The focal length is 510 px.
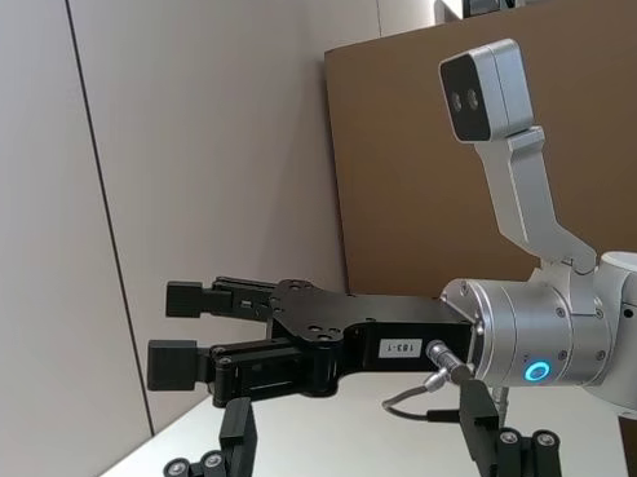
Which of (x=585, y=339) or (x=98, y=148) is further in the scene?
(x=98, y=148)

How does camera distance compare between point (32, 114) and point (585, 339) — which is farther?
point (32, 114)

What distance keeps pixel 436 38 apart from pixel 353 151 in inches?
9.72

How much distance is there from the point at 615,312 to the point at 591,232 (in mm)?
583

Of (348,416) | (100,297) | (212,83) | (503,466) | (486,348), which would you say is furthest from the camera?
(212,83)

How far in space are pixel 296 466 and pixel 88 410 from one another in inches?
8.68

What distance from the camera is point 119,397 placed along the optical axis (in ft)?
1.846

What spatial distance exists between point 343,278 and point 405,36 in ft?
1.663

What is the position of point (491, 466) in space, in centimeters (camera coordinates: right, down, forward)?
(5.4, 7.1, 15.5)

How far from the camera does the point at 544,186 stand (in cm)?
25.1

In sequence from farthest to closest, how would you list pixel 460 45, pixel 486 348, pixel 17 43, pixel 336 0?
1. pixel 336 0
2. pixel 460 45
3. pixel 17 43
4. pixel 486 348

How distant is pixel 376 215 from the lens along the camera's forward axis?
96.0cm

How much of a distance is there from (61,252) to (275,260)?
402 millimetres

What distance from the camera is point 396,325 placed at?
240 millimetres

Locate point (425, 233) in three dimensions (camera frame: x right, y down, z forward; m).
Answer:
(0.194, -0.009, 0.917)

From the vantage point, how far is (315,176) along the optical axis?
1003mm

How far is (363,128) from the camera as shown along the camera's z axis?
3.103 ft

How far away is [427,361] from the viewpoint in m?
0.248

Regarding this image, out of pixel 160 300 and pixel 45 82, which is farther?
pixel 160 300

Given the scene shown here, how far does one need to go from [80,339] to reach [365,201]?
1.906ft

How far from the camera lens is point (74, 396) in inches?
20.23

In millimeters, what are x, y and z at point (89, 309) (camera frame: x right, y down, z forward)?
(-237, 74, 535)

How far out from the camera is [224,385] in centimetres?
19.9
